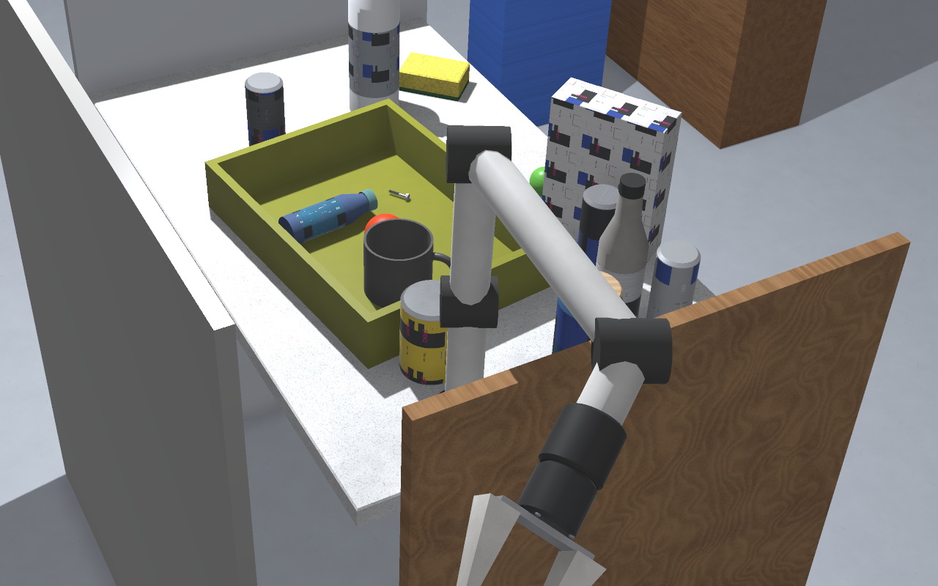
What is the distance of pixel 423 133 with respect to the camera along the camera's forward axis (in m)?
1.96

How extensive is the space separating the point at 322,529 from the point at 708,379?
1.24 meters

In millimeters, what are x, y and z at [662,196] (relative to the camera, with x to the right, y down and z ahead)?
(253, -126, 1824)

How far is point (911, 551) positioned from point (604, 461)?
1.62 meters

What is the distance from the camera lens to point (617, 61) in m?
3.85

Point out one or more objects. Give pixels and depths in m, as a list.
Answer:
- box [607, 151]: 1.790 m

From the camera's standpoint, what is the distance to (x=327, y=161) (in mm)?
2004

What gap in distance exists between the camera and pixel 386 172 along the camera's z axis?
2008 mm

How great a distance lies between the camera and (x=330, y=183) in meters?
1.98

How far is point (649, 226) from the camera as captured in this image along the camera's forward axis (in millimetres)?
1823

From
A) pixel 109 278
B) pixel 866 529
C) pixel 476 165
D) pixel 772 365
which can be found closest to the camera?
pixel 476 165

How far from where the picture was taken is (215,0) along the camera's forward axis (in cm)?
215.9

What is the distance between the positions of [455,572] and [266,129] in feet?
2.59

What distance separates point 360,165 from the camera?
2.02 metres

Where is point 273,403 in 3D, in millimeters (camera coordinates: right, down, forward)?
(-385, 217, 2745)

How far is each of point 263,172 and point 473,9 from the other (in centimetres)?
164.1

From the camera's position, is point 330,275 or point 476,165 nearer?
point 476,165

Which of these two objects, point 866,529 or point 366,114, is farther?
point 866,529
